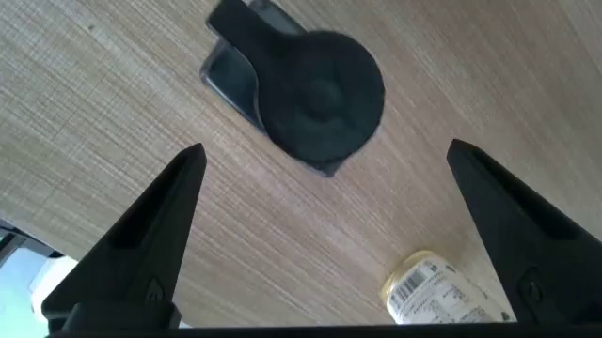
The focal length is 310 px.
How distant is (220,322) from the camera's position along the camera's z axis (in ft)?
0.805

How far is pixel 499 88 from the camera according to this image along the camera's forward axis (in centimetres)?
25.8

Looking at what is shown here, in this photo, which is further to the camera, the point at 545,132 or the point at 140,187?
the point at 545,132

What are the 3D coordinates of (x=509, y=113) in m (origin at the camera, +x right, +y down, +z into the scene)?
(0.180, -0.046, 0.266)

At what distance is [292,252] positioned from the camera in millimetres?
247

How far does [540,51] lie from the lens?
25.9cm

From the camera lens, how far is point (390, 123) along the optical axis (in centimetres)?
24.1

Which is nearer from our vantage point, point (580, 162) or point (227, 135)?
point (227, 135)

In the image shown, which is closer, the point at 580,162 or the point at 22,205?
the point at 22,205

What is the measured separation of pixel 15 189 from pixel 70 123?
54 mm

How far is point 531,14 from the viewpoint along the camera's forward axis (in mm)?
250

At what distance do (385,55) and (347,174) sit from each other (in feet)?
0.306

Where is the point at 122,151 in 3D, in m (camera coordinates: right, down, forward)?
(-0.117, -0.010, 0.201)

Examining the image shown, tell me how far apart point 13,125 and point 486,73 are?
1.105 ft

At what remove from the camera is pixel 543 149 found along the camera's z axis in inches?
11.13

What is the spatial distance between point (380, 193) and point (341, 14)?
0.458 feet

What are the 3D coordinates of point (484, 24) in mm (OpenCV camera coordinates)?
(145, -112, 243)

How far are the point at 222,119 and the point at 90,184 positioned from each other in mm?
96

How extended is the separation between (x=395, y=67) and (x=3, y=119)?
0.258 meters

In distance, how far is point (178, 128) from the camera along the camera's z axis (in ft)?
0.675

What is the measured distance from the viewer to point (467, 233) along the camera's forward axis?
0.285m
